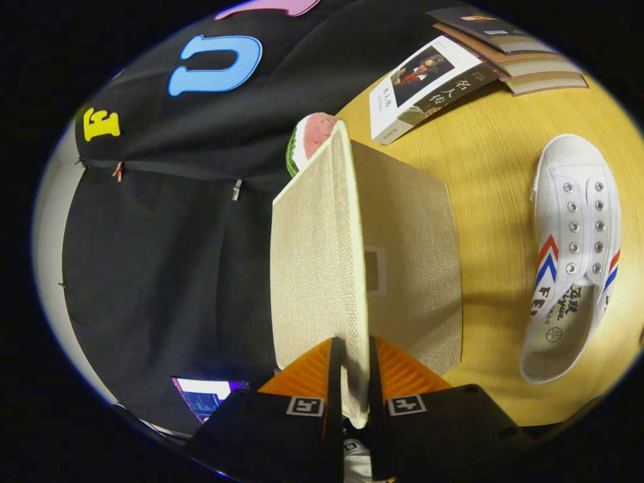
What is the distance between the camera and the wooden table at (491,141)? -> 19.1cm
What is the distance between the camera and the storage box at (414,255)? -> 18.5cm
What is the distance between the camera and the beige fabric lid at (323,261)? -> 16.5cm
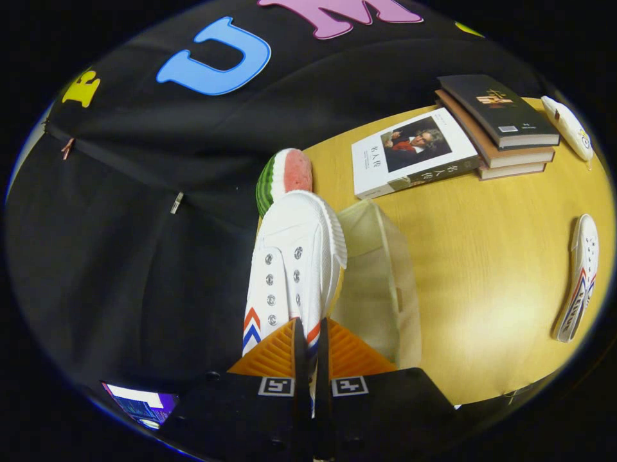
What is the distance between the camera and point (435,378)? -> 21.9cm
What is the distance between the camera and point (476,315)? -> 23.0cm
What is the distance between the camera and the wooden table at (488,256)? -> 25.3cm
